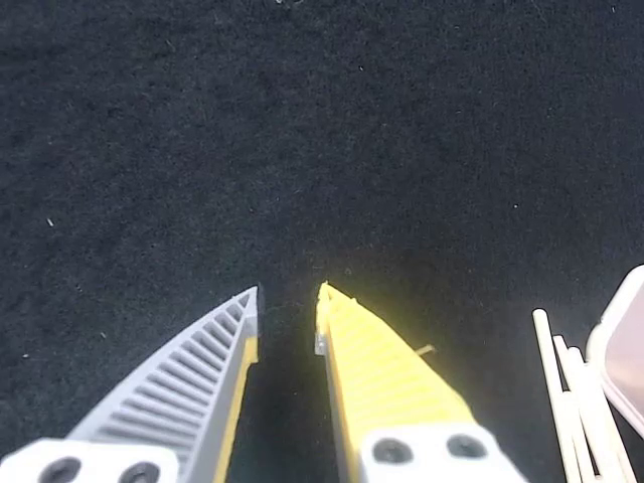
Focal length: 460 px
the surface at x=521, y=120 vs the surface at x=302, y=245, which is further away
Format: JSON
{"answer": "surface at x=521, y=120"}
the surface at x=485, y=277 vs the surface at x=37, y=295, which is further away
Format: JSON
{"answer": "surface at x=485, y=277"}
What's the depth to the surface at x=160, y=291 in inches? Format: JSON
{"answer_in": 6.3}
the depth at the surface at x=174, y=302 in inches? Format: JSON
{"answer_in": 6.3}
